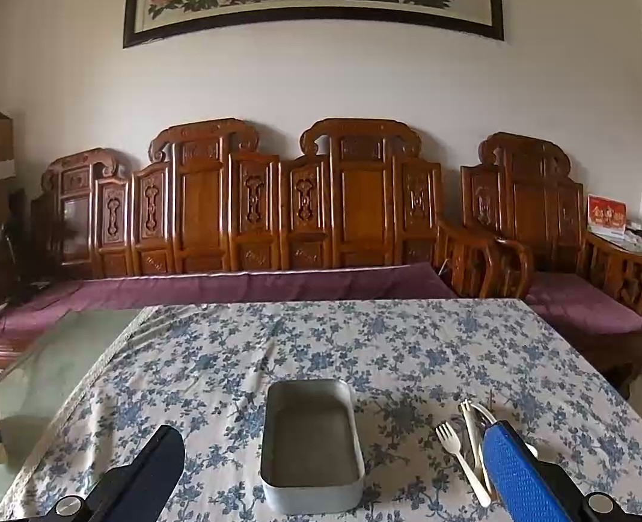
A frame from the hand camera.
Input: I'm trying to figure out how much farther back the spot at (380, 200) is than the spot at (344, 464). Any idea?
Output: 1.13 m
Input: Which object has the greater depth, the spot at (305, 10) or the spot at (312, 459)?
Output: the spot at (305, 10)
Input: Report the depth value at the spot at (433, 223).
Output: 1.57 m
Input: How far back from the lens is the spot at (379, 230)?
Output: 1.58 m
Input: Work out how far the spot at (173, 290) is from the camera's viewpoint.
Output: 1.39 m
